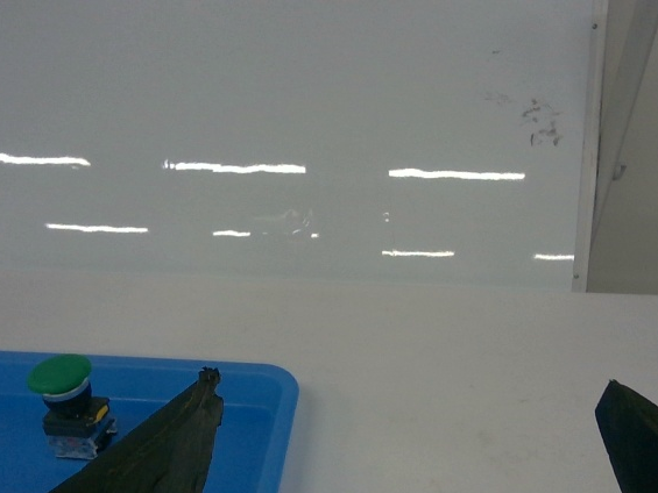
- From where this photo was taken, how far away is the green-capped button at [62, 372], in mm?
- Roughly 320 millimeters.
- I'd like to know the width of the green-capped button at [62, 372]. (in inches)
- I'd estimate 1.6 inches.
